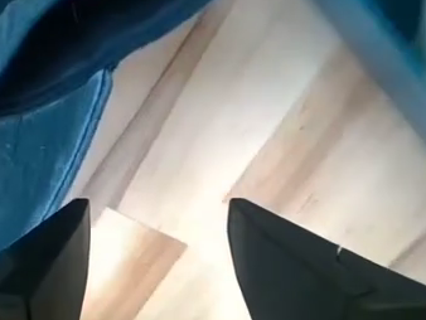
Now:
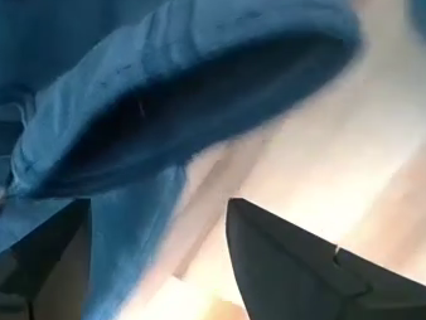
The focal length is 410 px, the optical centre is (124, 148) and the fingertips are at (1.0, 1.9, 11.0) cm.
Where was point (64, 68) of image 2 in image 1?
[9, 1]
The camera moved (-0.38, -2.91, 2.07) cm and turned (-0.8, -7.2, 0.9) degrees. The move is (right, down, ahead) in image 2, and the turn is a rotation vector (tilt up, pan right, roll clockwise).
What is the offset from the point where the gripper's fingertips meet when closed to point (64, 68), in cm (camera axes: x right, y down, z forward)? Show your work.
Same point in image 1: (9, 1)
Lens distortion: small
Without the rotation = (9, 1) rotated by (0.8, 7.2, -0.9) degrees = (60, 0)
Parallax in y = 0 - 68 = -68 px
Pixels from centre = 0 - 148 = -148 px
Depth = (focal length * move down - pixels from centre * move ahead) / parallax = (410 * (-2.91) - (-148) * 2.07) / (-68) = (-1193.1 - (-306.36)) / (-68) = -886.74 / (-68) = 13.0 cm
Right of the camera = (x - centre x) * depth / focal length = (64 - 124) * 13.0 / 410 = -1.9 cm
Down from the camera = (y - centre y) * depth / focal length = (68 - 148) * 13.0 / 410 = -2.5 cm
From the fingertips = (right, down, depth) - fingertips = (-1.9, -2.5, 13.0) - (1.0, 1.9, 11.0) = (-2.9, -4.4, 2.0) cm
Between the fingers? no
